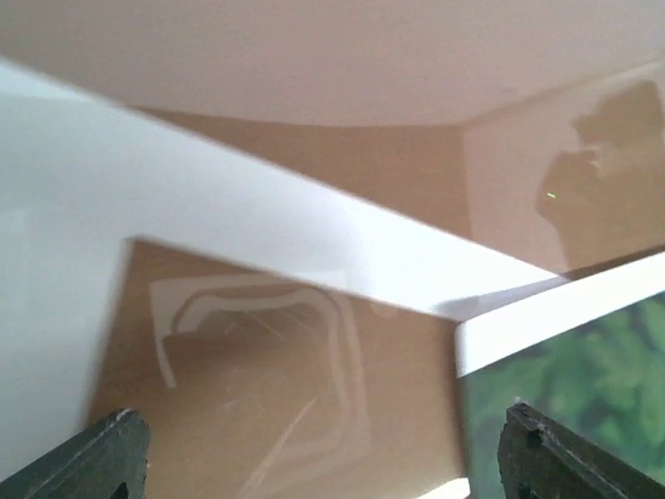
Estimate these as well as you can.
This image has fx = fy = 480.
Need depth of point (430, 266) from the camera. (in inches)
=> 5 inches
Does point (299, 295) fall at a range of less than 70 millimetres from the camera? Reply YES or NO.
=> NO
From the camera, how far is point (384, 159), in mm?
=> 132 millimetres
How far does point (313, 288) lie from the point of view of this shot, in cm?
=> 12 centimetres
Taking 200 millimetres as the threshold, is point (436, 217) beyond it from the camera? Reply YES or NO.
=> NO
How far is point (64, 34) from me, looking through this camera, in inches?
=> 4 inches
